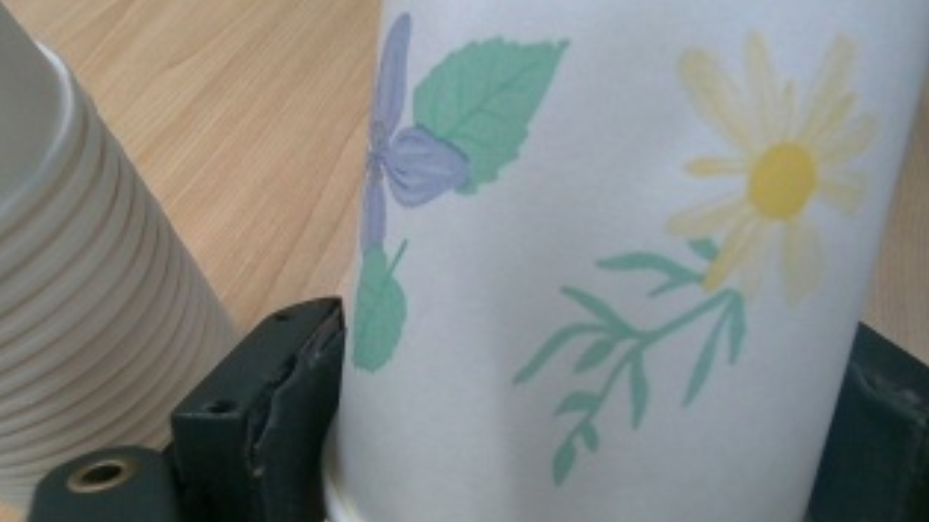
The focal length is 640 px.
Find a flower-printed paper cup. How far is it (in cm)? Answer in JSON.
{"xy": [635, 151], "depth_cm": 5.7}
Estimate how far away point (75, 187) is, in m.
0.112
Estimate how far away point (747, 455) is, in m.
0.068
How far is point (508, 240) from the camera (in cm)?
6.2
